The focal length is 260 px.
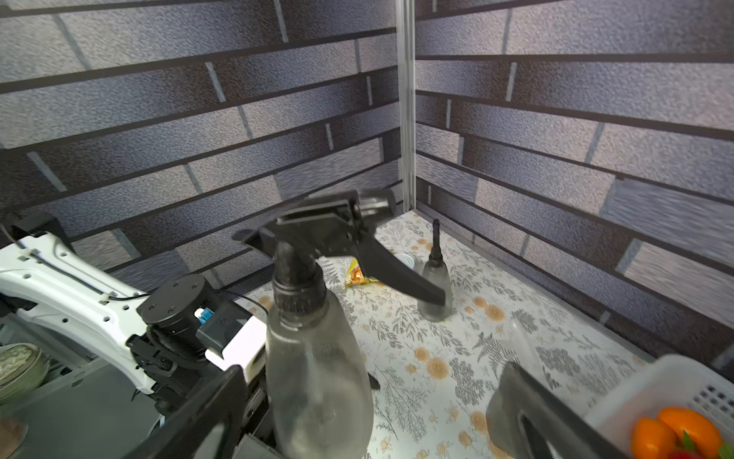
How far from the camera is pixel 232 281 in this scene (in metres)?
0.764

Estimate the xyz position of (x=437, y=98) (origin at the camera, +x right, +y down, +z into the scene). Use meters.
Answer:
(0.192, -0.355, 0.737)

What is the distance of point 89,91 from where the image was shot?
0.455 m

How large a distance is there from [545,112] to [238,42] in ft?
2.146

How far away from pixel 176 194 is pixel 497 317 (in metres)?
0.794

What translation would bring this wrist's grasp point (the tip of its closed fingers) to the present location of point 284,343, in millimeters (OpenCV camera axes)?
(-52, 11, 58)

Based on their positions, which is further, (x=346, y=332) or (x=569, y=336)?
(x=569, y=336)

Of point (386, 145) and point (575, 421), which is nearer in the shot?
point (575, 421)

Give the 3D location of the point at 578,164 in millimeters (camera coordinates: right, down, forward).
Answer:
(418, -126, 516)

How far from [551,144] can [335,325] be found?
0.599 metres

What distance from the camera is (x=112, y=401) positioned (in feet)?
1.789

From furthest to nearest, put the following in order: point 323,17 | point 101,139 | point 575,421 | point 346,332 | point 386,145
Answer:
point 386,145, point 323,17, point 101,139, point 346,332, point 575,421

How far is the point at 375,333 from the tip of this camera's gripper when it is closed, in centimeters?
53.4

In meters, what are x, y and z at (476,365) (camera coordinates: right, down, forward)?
(0.217, 0.254, 0.525)

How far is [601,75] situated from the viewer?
1.442 ft

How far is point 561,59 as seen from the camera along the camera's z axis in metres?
0.475

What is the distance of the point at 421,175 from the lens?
3.038ft

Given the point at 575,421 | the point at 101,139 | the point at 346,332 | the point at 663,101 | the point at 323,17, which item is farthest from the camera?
the point at 323,17

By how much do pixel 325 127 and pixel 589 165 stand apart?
616mm

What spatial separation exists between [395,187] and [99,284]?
0.825 metres

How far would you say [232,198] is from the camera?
0.664 metres

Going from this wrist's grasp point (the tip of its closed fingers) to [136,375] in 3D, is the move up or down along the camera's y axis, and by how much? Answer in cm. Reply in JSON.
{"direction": "down", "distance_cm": 14.4}

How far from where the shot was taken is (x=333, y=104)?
70.7 cm

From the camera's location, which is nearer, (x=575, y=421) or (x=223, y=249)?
(x=575, y=421)

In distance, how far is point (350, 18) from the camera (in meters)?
0.641

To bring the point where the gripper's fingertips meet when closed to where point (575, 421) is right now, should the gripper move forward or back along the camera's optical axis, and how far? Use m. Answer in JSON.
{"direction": "back", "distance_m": 0.031}

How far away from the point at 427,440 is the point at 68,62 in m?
0.847
